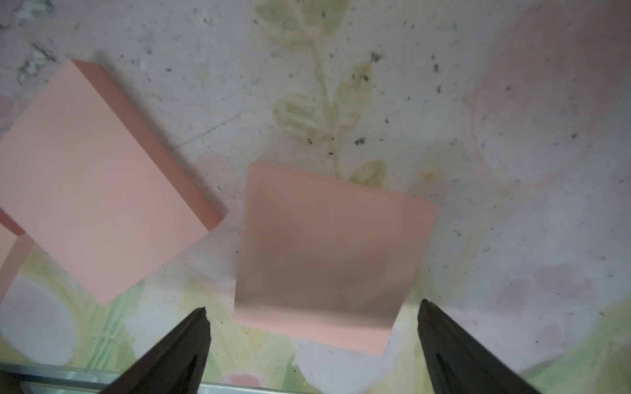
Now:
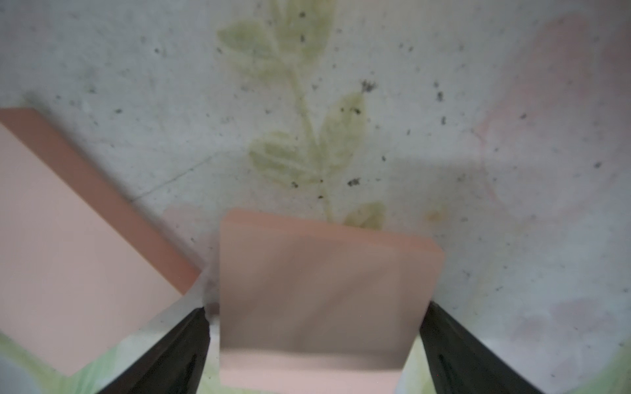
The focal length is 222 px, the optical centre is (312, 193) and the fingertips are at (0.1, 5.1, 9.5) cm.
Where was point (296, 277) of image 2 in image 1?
[306, 221]
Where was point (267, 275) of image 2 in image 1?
[281, 218]
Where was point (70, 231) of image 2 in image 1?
[121, 168]
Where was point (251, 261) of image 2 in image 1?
[269, 204]
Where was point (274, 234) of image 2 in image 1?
[290, 181]
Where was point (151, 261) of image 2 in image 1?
[185, 199]
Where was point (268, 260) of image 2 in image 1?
[284, 205]
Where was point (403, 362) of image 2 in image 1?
[394, 318]
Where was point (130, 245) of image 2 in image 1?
[170, 183]
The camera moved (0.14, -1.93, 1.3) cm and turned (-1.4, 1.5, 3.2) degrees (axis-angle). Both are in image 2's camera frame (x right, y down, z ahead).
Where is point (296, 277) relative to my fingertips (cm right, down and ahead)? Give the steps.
Same point in image 1: (306, 221)
Lens distortion: small
Corrected for the turn = (306, 221) rotated by (1.4, -1.5, -3.2) degrees = (302, 216)
Shift in y = 216 - 277 = -61 px
Pixels from centre = 216 - 193 = 23 px
Depth = (focal length · move down - pixels from centre · move ahead) / shift = (222 · (-1.93) - 23 · 1.3) / (-61) = (-428.46 - 29.9) / (-61) = -458.36 / (-61) = 7.5 cm
Right of the camera = (x - centre x) · depth / focal length = (296 - 312) · 7.5 / 222 = -0.5 cm
Down from the camera = (y - centre y) · depth / focal length = (277 - 193) · 7.5 / 222 = 2.8 cm
Offset = (right, down, depth) - fingertips = (-0.5, 2.8, 7.5) - (0.1, 5.1, 9.5) = (-0.6, -2.3, -2.0) cm
Would closing now pinch that exact spot? no
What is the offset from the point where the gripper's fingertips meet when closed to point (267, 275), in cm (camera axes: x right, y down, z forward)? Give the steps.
Same point in image 1: (281, 218)
Lens distortion: small
Corrected for the turn = (281, 218) rotated by (1.4, -1.5, -3.2) degrees = (276, 214)
Shift in y = 214 - 275 = -61 px
Pixels from centre = 214 - 193 = 21 px
Depth = (focal length · move down - pixels from centre · move ahead) / shift = (222 · (-1.93) - 21 · 1.3) / (-61) = (-428.46 - 27.3) / (-61) = -455.76 / (-61) = 7.5 cm
Right of the camera ≈ -1.5 cm
Down from the camera ≈ 2.6 cm
Offset = (right, down, depth) - fingertips = (-1.5, 2.6, 7.5) - (0.1, 5.1, 9.5) = (-1.6, -2.5, -2.0) cm
Would closing now pinch that exact spot? no
